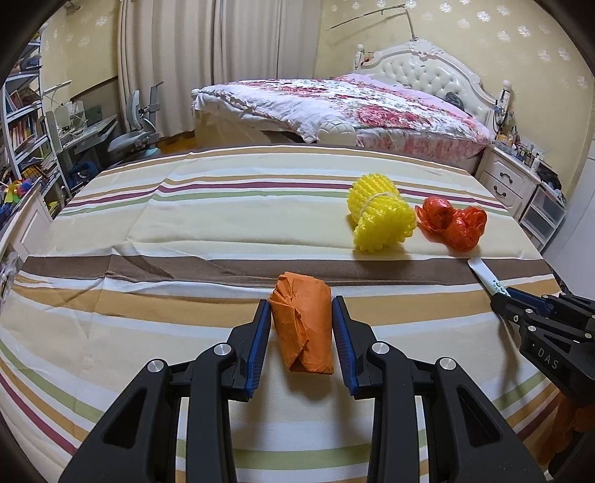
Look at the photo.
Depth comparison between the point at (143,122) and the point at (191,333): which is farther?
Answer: The point at (143,122) is further away.
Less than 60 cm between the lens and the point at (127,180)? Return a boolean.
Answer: true
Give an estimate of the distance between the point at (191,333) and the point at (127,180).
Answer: They're about 30.1 cm apart.
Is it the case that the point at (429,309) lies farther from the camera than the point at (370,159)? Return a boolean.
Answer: false
